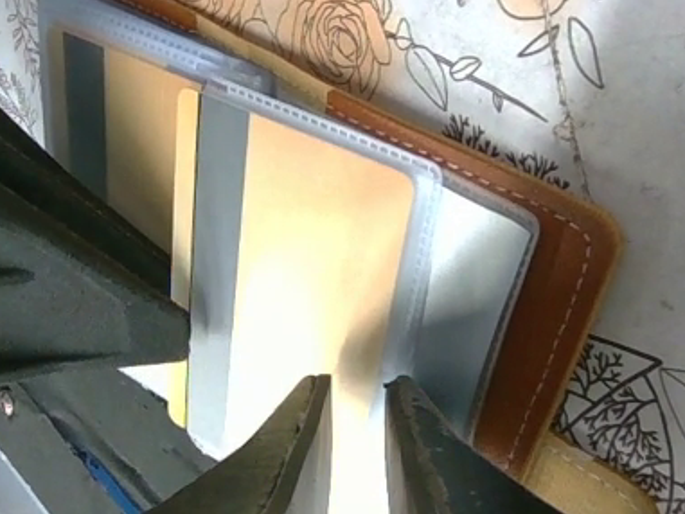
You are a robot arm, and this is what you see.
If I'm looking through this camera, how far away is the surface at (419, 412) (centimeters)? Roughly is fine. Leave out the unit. 12
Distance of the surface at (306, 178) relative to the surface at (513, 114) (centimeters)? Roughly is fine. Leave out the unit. 4
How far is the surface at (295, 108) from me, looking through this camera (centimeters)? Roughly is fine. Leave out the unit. 14
